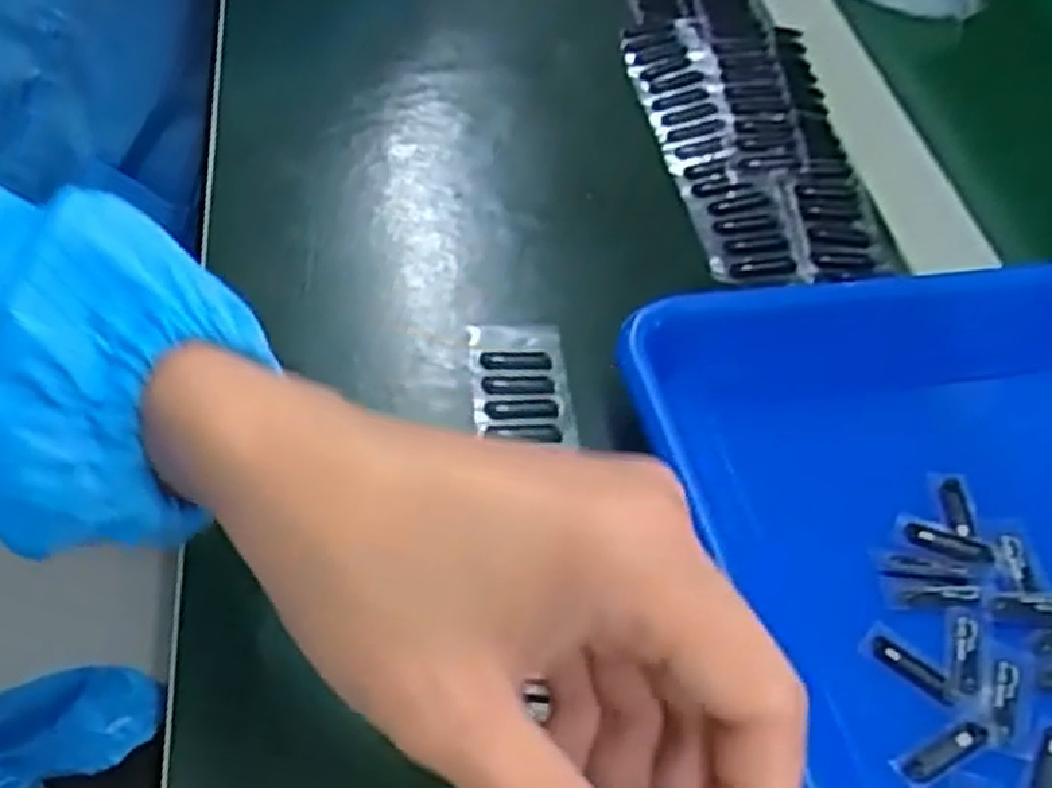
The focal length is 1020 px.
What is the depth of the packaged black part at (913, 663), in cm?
31.5
